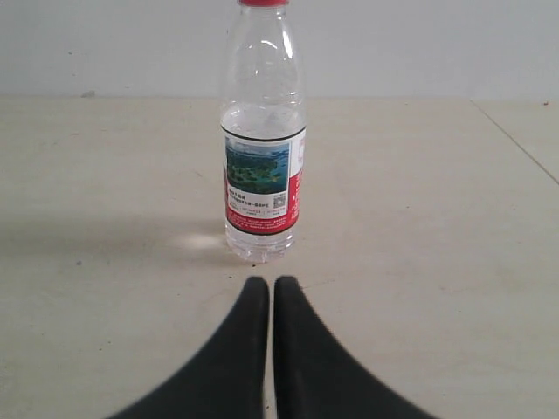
I'd like to know the width of the label. Use cm. Leave out the unit. 6.0
Where along the depth axis is the label, counting from the camera, in cm? Leave out the unit. 31.7
